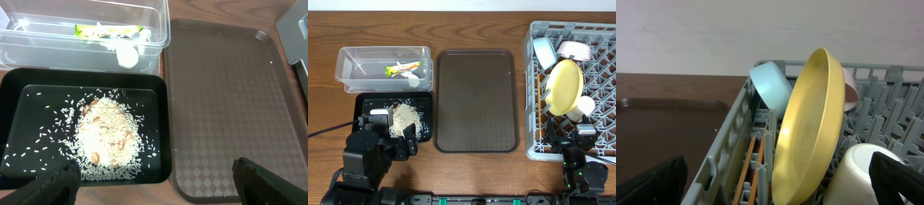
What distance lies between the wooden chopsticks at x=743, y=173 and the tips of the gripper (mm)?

~189 mm

